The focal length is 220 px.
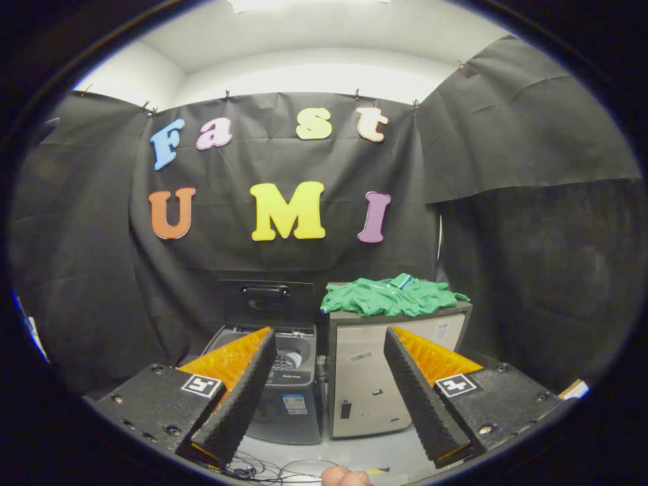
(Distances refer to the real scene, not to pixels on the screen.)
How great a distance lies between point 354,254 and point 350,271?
0.346 feet

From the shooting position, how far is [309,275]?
42.19 inches

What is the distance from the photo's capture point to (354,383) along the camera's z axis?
19.67 inches

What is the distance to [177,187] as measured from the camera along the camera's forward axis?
937 mm

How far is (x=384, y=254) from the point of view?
111.4cm

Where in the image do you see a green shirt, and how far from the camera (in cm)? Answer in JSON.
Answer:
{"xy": [393, 298], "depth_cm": 54.2}

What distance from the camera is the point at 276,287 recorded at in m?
0.74

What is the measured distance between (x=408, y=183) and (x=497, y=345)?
1.07m

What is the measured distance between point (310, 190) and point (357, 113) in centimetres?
62.2

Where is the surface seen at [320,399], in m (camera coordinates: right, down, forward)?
(-0.019, 0.627, 0.563)

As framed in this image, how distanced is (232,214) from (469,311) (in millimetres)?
1070

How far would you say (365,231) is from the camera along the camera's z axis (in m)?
1.09

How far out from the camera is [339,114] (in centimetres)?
102.4

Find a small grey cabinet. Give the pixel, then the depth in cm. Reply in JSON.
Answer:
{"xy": [371, 384], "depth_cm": 50.5}

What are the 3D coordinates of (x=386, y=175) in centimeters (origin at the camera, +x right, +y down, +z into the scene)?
(32.6, -40.9, 106.6)

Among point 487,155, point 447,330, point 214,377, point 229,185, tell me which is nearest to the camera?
point 214,377

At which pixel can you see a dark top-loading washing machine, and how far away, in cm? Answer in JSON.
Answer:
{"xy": [291, 404], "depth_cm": 48.4}

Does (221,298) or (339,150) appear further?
(339,150)

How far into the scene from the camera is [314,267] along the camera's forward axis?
1.07 meters

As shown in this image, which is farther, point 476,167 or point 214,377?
point 476,167
